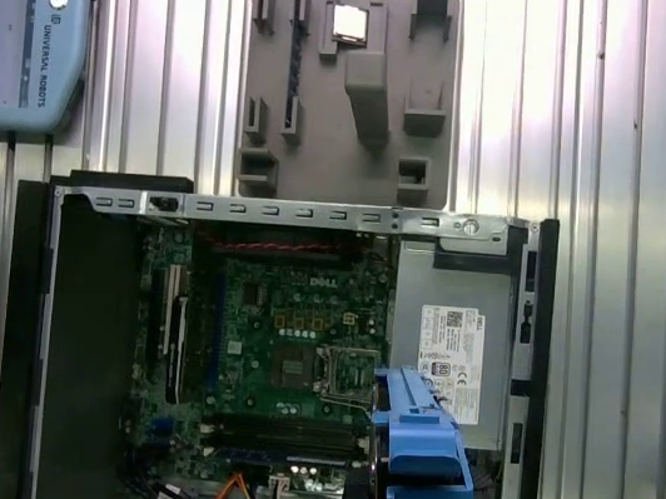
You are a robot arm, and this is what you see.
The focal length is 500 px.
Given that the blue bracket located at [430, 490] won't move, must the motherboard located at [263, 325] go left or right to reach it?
Right
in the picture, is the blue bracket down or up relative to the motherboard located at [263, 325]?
Down
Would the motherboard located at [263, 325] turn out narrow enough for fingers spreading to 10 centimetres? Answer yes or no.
No
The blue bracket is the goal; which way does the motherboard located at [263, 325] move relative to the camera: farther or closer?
Closer
